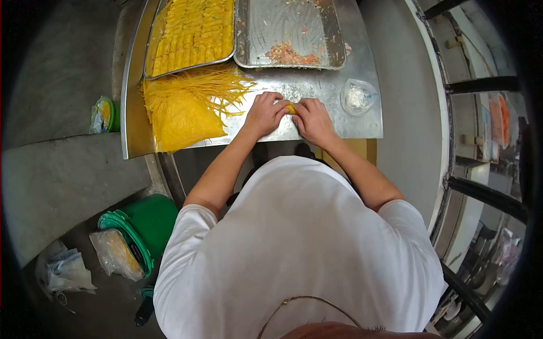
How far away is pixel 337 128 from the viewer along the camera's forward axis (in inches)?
21.05

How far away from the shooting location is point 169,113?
490mm

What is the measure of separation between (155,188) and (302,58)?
50.75 inches

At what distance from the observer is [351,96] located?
0.491 m

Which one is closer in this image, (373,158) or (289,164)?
(289,164)

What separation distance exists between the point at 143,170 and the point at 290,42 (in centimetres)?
123.5

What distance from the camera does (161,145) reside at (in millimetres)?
529

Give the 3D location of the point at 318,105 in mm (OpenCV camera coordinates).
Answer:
(140, -175, 445)

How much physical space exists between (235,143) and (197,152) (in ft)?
4.147

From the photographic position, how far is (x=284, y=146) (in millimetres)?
1479

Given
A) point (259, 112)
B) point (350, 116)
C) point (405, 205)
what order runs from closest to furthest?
point (405, 205) → point (259, 112) → point (350, 116)

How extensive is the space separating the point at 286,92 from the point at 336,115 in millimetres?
178

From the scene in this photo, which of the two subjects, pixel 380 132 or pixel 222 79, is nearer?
pixel 222 79

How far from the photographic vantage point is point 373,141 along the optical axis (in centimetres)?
120.6

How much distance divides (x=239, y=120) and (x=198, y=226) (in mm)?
356

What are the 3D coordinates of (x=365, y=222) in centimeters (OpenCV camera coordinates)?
(13.9, 7.8, 21.3)

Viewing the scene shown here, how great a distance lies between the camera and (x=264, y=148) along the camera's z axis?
4.523 ft

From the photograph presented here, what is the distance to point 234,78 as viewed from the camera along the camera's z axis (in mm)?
495

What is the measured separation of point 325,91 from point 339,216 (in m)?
0.429

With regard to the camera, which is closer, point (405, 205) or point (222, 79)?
point (405, 205)

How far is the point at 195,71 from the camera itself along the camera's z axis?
472 mm

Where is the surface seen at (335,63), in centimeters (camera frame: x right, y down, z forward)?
(21.3, -33.1, 44.5)

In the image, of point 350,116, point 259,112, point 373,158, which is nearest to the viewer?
point 259,112
